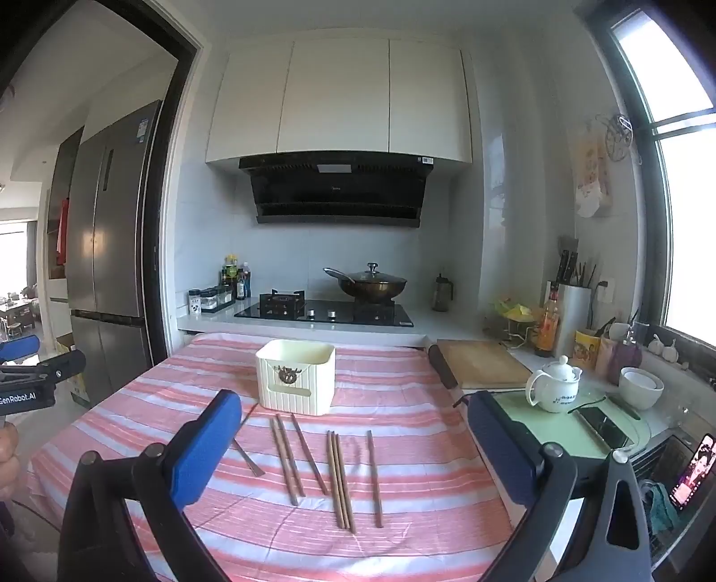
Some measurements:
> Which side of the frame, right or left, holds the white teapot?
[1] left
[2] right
2
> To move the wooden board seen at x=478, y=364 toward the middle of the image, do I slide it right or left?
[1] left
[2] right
1
